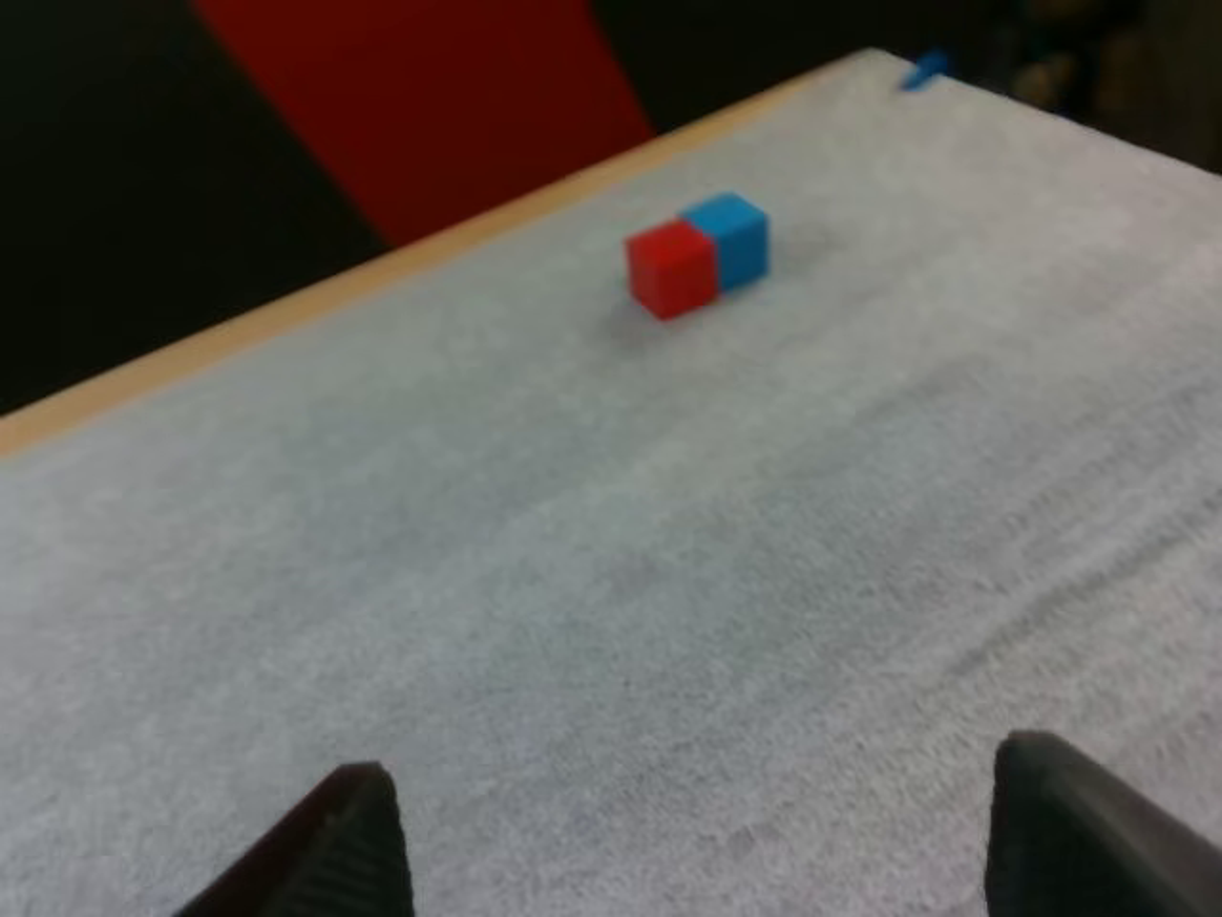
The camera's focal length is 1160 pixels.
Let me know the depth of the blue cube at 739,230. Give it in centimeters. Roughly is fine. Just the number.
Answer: 68
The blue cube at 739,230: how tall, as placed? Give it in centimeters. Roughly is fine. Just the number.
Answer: 4
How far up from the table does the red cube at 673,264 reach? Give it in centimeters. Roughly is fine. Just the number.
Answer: 4
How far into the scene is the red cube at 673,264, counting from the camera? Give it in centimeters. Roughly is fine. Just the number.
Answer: 66
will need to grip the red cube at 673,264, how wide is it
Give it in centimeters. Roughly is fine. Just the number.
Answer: 5
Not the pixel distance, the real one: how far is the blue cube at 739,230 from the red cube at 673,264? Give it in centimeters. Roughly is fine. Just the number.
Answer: 5
